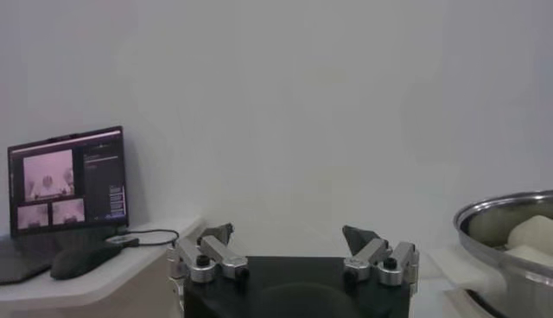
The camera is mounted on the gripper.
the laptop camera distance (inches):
28.3
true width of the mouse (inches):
1.6
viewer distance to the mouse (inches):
17.3
